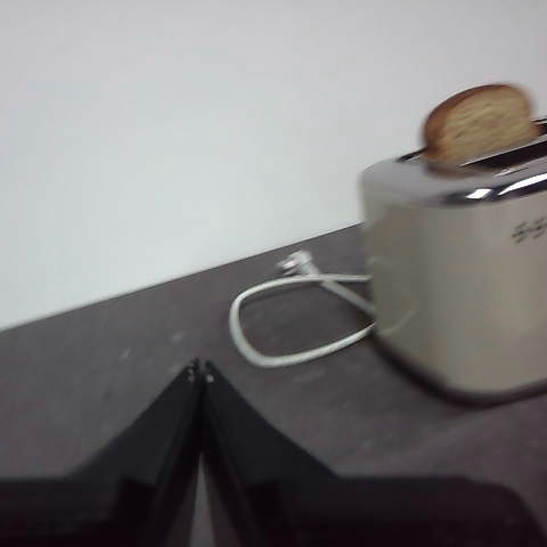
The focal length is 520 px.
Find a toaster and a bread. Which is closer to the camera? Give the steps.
Toaster: at (460, 236), depth ≈ 35.1 cm
Bread: at (481, 120), depth ≈ 42.9 cm
Depths: 35.1 < 42.9
Closer to the camera: toaster
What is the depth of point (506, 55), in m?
0.848
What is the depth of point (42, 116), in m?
0.708
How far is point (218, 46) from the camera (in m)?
0.734
